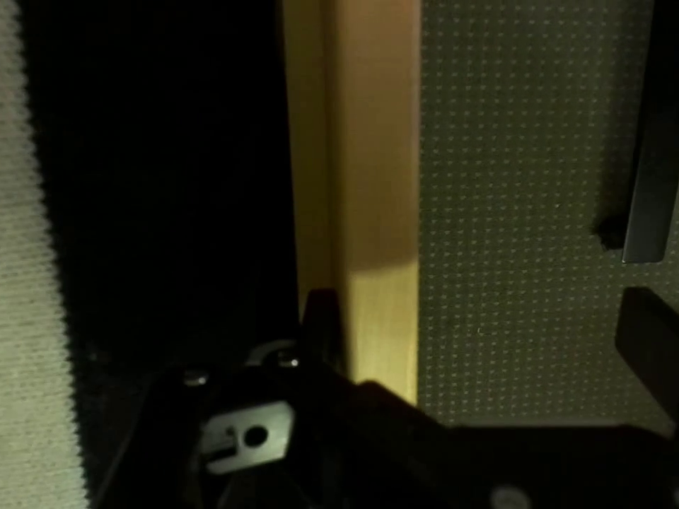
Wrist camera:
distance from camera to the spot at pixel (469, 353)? 93.7 cm
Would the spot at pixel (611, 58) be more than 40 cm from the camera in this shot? Yep
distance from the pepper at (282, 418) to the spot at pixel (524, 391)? Pepper not found
